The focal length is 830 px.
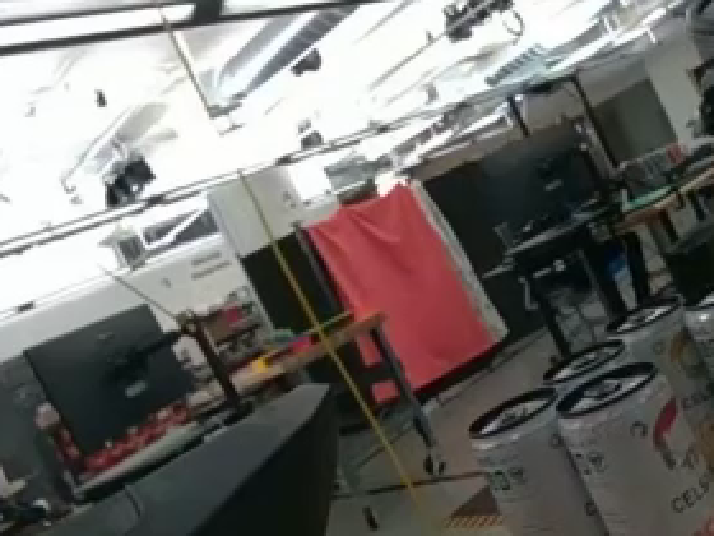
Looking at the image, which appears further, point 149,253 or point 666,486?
point 149,253

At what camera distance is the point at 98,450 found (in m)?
3.076

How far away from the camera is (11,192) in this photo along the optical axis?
4867 millimetres

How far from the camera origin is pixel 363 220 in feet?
15.674

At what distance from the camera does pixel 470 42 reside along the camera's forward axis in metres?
4.963

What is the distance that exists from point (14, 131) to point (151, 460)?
2.382 m

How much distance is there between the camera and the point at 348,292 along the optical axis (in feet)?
15.572

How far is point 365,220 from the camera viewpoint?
4780 millimetres

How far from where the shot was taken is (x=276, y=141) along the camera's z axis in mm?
5048

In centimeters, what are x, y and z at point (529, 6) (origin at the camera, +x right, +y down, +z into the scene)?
(103.2, -156.2, 484.7)

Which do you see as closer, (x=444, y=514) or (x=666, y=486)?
(x=666, y=486)

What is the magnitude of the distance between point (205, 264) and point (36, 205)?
95.4 cm

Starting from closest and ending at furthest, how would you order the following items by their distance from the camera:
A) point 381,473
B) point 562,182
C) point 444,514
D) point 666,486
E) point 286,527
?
point 286,527, point 666,486, point 444,514, point 562,182, point 381,473

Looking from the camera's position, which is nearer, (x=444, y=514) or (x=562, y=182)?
(x=444, y=514)

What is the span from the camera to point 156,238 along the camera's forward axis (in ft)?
16.319

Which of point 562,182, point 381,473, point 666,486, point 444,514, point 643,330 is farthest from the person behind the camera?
point 381,473

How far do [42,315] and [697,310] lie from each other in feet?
15.074

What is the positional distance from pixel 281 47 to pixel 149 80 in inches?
29.78

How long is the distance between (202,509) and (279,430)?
0.74 inches

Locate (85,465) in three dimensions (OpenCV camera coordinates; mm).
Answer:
(-927, 689, 3040)

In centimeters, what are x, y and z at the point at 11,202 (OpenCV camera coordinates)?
(-186.1, -35.5, 487.0)

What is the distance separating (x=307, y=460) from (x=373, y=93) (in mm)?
5045

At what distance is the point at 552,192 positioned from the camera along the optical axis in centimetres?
444.1
